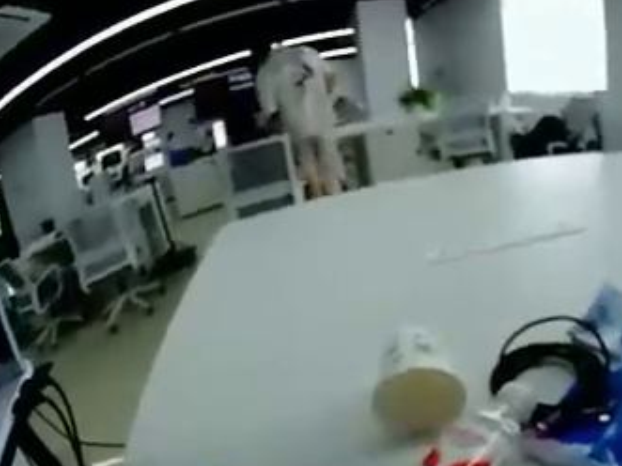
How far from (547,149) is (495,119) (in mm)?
892

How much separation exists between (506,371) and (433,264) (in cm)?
27.8

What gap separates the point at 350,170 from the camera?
11.261ft

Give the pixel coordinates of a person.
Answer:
(299, 115)

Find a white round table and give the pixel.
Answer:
(333, 245)

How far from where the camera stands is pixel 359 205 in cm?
98.5

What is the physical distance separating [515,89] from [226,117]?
3009 millimetres

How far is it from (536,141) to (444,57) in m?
3.654

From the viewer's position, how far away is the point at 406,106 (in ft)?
11.913

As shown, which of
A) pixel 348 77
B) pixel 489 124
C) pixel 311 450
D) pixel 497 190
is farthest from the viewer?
pixel 348 77

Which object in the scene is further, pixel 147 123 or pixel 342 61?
pixel 342 61

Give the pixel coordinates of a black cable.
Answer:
[559, 359]

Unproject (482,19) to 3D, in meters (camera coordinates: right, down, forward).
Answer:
(1.835, -2.789, 4.193)

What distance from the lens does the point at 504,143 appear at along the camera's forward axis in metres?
2.889

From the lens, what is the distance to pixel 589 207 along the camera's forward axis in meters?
0.665

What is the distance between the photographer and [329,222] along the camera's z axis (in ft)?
2.994

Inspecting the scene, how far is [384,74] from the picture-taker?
5392 mm

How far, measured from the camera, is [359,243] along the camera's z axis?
2.453 feet

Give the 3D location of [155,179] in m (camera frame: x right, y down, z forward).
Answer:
(-1.474, -0.535, 3.493)

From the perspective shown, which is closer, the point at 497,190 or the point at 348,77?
the point at 497,190

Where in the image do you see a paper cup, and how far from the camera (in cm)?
(418, 382), 28.0 cm
